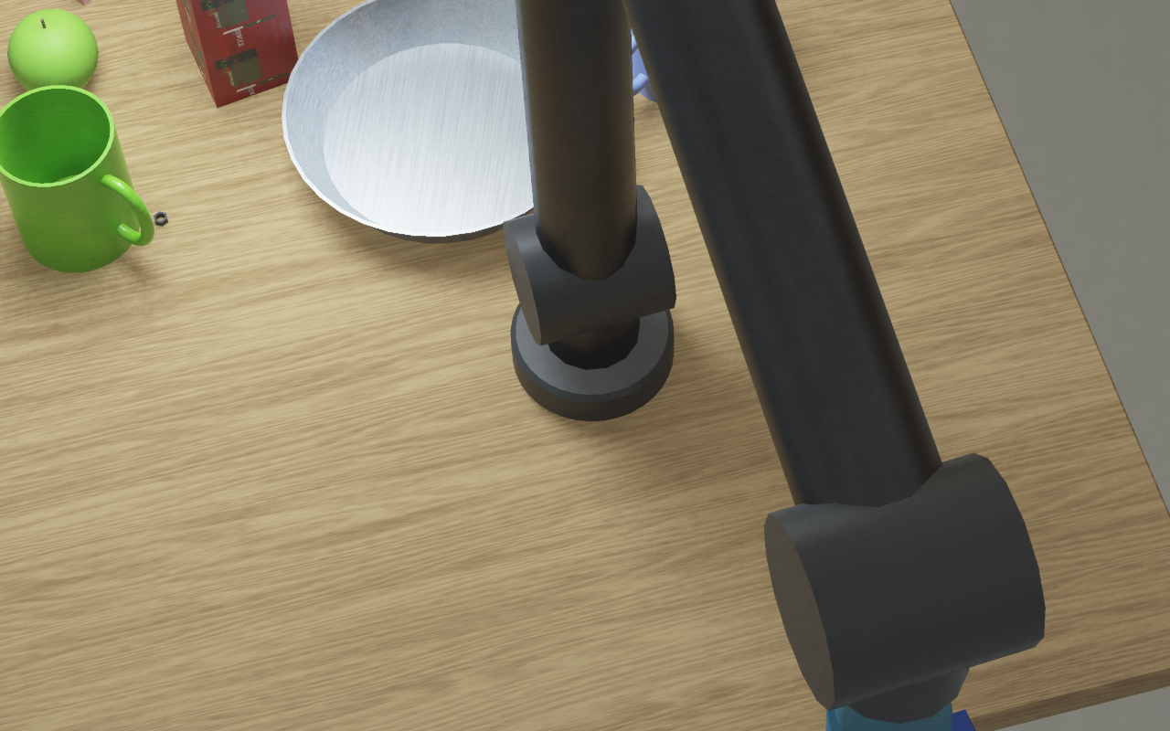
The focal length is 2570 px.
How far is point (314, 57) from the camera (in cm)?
199.2
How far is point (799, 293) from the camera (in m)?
1.145
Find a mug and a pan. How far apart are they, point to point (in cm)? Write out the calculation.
Mug: at (78, 206), depth ≈ 187.1 cm
Pan: at (414, 118), depth ≈ 200.1 cm
Gap in the image plane ≈ 24.8 cm
Depth gap = 200.1 − 187.1 = 13.0 cm
Total distance = √(gap in the image plane² + depth gap²) = √(24.8² + 13.0²) = 28.0 cm
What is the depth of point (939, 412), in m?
1.856
